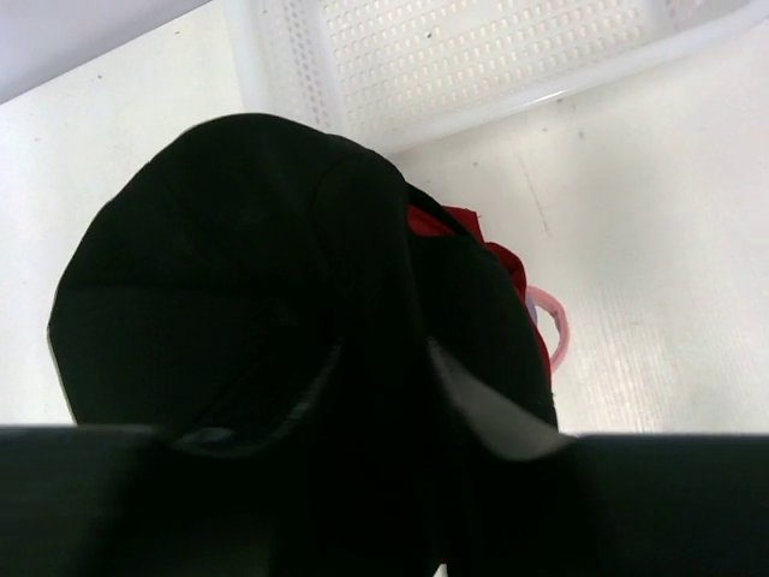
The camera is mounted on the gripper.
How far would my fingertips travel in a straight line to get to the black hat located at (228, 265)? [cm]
5.5

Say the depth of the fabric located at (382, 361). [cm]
13.7

